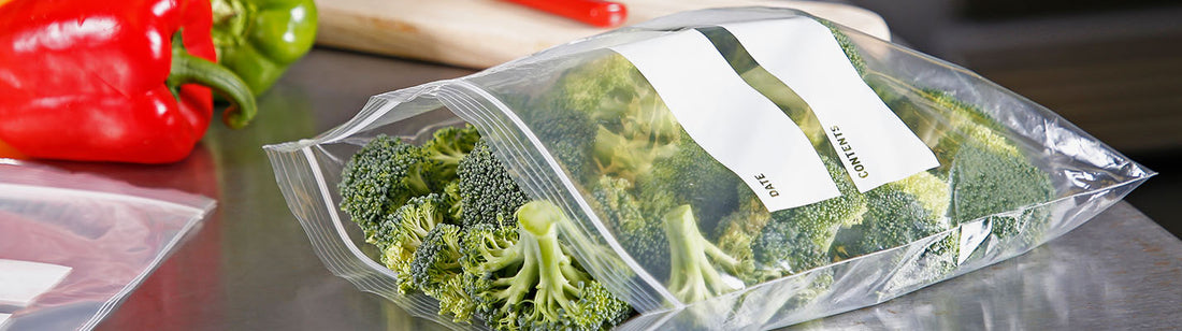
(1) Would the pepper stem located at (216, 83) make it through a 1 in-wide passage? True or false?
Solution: True
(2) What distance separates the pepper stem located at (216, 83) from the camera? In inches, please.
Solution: 31.7 in
